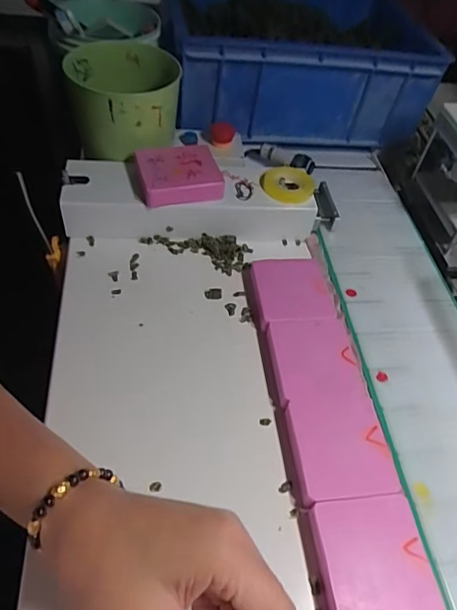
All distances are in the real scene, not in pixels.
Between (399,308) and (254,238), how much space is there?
16.5 cm

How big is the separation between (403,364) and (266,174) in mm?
246

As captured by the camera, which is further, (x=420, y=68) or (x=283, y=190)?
(x=420, y=68)

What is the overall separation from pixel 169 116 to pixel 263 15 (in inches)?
11.55

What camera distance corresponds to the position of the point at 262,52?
53.3 centimetres

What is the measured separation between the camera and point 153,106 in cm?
45.8

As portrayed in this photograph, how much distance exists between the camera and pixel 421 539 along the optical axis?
30.8cm

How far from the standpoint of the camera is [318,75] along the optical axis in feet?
1.901

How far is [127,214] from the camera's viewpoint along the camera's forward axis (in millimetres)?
468

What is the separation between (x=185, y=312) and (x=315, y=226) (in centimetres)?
17.4

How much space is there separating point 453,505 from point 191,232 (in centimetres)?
33.6

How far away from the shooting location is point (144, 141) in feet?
1.645

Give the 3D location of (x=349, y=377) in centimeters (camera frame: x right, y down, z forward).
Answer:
(9.9, 5.9, 38.4)

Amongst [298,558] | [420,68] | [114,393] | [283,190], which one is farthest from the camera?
[420,68]

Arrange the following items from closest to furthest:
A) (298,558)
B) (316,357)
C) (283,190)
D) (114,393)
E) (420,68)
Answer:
1. (298,558)
2. (316,357)
3. (114,393)
4. (283,190)
5. (420,68)

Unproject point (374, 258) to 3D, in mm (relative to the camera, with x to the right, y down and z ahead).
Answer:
(153, -48, 495)

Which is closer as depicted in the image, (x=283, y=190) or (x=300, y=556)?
(x=300, y=556)

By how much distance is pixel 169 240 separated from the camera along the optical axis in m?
0.491

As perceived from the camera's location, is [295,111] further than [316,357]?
Yes

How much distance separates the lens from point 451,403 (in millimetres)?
394

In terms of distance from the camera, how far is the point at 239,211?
0.482 m

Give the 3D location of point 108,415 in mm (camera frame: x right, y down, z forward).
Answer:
(-109, 100, 427)

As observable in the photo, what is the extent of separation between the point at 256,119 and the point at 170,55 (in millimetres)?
155
